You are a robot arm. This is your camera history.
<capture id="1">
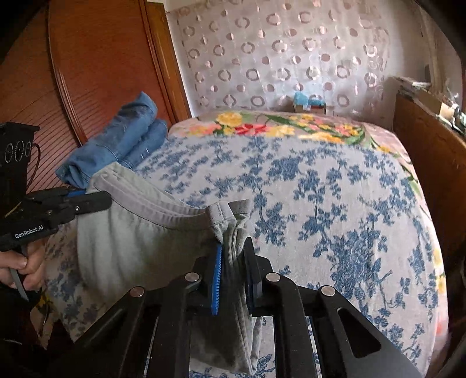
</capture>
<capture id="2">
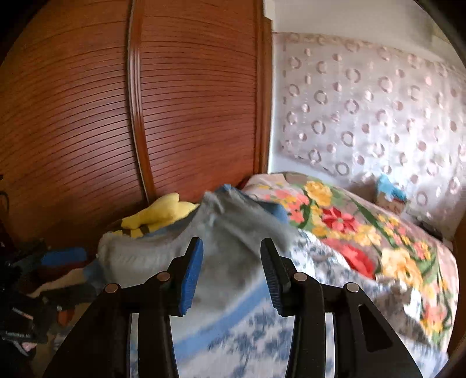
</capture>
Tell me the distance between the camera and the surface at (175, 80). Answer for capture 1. 1741 mm
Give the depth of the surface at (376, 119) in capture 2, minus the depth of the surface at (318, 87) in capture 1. -316 mm
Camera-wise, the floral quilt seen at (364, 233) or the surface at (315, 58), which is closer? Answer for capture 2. the floral quilt seen at (364, 233)
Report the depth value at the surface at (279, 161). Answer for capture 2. 2100 mm
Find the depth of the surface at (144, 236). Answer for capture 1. 160 mm
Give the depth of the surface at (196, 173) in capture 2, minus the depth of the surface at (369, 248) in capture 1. 724 mm
